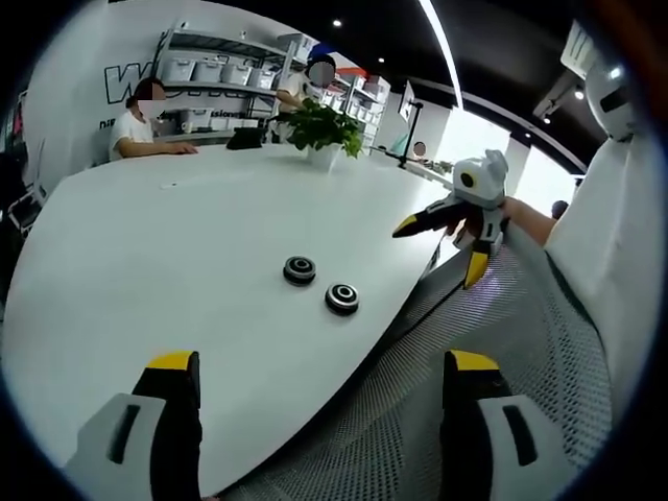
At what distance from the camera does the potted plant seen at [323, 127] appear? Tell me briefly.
From the lens, the potted plant seen at [323, 127] is about 0.820 metres away.

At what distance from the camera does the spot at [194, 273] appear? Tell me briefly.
From the lens, the spot at [194, 273] is about 0.253 metres away.

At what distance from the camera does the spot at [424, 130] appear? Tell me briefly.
From the lens, the spot at [424, 130] is about 4.311 metres away.

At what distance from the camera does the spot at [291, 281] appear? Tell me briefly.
From the lens, the spot at [291, 281] is about 0.285 metres away.

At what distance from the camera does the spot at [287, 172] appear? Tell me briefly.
From the lens, the spot at [287, 172] is about 0.759 metres away.

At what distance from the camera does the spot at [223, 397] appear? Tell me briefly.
From the lens, the spot at [223, 397] is about 0.144 metres away.

